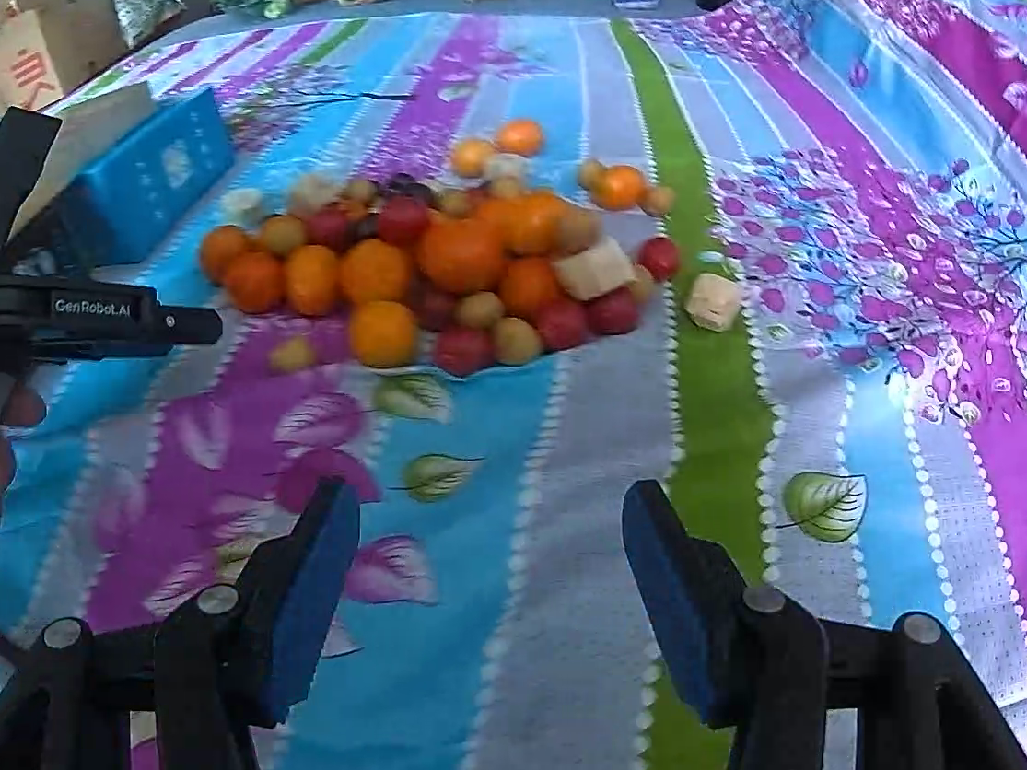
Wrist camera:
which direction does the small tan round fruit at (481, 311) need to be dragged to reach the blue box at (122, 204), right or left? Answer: Left.
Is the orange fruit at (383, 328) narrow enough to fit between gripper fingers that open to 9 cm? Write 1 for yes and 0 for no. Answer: 1
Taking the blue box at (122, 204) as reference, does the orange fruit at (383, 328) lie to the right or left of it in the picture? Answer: Right.
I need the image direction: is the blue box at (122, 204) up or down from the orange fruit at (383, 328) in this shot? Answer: Up.
